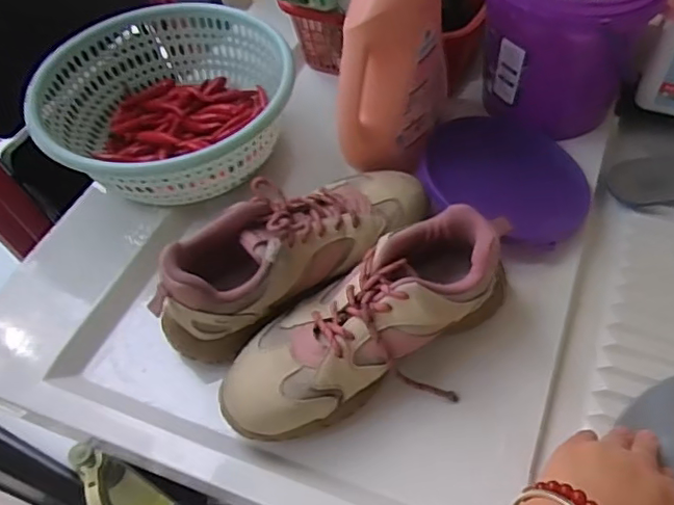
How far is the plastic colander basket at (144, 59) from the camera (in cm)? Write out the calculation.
Edge pixels: (24, 95), (292, 93)
Real size ≈ 25.1 cm
Apparent size = sqrt((292 - 24)^2 + (95 - 93)^2) = 268 px
Focal length ≈ 590 px
Depth = focal length * real size / apparent size = 590 * 25.1 / 268 = 55.3 cm
